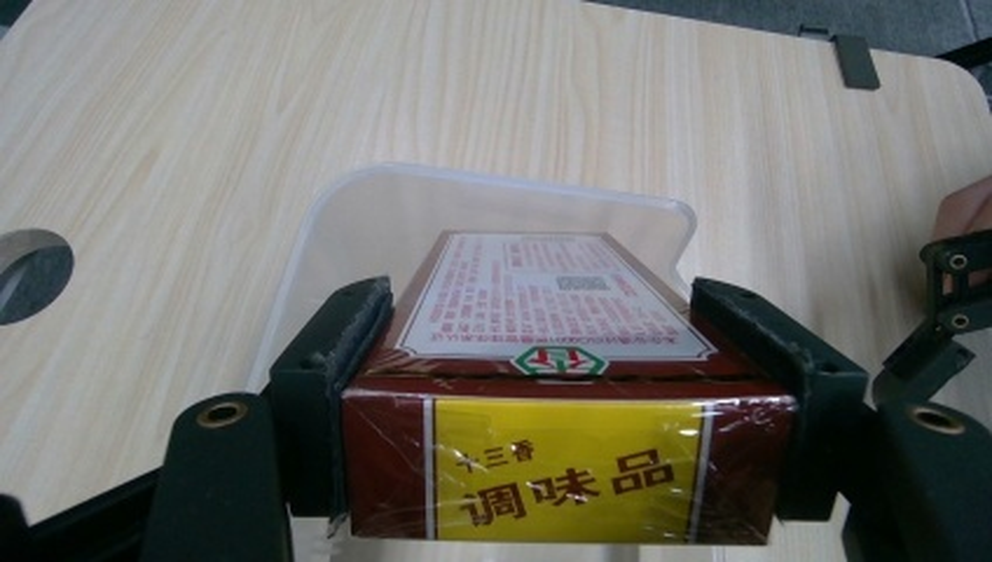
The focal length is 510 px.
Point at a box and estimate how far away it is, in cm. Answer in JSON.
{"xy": [562, 417], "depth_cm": 6.8}
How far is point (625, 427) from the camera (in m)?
0.068
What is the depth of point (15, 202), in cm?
25.5
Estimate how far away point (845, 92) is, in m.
0.321
